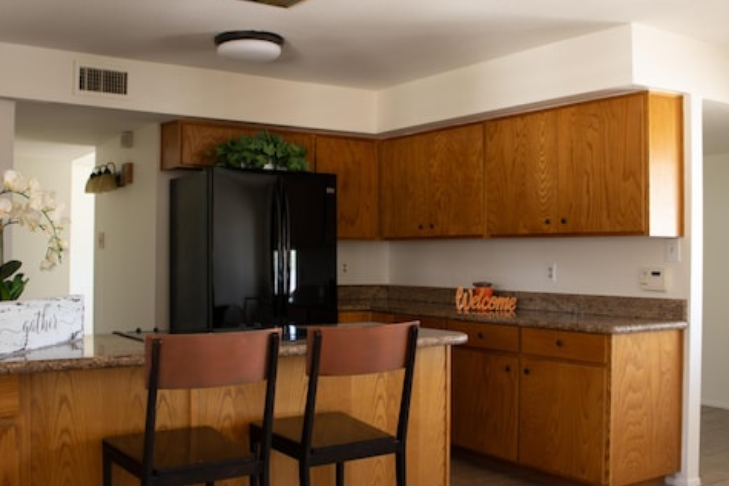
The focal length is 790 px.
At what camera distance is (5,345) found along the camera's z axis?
2.31 m

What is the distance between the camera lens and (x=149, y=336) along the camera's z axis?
7.00 feet

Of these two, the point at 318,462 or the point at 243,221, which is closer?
the point at 318,462

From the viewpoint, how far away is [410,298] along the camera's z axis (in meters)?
5.82

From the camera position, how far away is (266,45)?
398cm

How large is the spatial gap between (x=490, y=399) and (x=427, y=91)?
197 centimetres

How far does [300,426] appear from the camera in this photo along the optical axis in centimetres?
269

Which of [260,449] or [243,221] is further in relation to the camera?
[243,221]

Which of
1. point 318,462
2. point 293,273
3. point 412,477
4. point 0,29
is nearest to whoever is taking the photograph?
point 318,462

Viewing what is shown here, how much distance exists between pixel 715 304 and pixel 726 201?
804 millimetres

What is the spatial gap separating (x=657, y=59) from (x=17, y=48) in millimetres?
3335

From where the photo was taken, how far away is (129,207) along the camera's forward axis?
18.4 ft

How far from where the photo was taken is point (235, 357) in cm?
223

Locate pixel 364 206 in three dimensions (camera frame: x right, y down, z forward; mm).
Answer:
(-1, -259, 5566)

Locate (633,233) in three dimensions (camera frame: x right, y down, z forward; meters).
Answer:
(1.35, -0.05, 4.04)

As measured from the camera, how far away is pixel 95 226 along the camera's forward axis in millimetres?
6432

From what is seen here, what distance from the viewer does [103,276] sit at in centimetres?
615

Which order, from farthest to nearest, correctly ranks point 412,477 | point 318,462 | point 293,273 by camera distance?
point 293,273 → point 412,477 → point 318,462

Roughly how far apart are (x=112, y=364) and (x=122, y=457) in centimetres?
28

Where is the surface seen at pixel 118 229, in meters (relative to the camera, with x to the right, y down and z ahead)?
(-1.83, -0.10, 5.83)

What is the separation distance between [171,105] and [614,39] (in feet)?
8.15

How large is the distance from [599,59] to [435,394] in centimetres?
197

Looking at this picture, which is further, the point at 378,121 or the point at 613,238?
the point at 378,121
